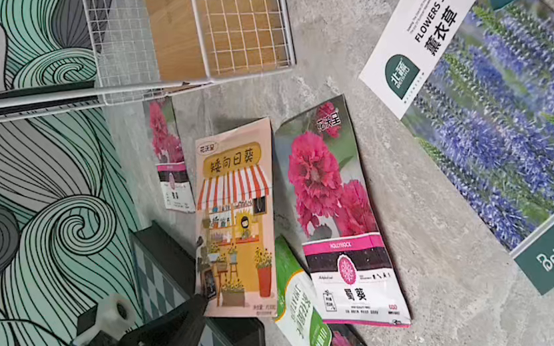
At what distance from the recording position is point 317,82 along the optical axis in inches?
14.14

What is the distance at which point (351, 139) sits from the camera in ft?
1.12

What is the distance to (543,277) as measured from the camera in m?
0.24

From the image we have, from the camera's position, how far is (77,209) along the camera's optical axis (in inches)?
35.88

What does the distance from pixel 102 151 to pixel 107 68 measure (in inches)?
9.27

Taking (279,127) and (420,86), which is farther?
(279,127)

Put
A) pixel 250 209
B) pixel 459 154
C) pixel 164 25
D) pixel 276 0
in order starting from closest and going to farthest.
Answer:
pixel 459 154 < pixel 276 0 < pixel 250 209 < pixel 164 25

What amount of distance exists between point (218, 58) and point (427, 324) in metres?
0.29

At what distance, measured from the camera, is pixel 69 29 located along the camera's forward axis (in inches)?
31.91

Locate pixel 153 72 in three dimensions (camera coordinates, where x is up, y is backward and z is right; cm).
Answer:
(12.8, -61.3, -16.0)

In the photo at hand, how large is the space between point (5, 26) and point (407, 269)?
73.4cm

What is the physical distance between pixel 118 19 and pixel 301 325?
0.48m

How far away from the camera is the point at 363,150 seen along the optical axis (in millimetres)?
334

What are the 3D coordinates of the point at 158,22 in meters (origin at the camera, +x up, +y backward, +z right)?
(0.174, -0.556, -0.141)

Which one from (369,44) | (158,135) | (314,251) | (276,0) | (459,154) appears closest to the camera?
(459,154)

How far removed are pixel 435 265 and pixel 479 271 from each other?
3.5cm

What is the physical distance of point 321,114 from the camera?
0.36 metres

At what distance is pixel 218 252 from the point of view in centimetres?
52.6

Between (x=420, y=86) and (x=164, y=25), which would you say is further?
(x=164, y=25)

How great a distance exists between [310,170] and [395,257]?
0.10 m

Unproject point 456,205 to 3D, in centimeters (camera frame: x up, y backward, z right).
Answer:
(-1.9, -27.8, 11.6)

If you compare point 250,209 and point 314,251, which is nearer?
point 314,251

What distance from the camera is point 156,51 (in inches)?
22.87
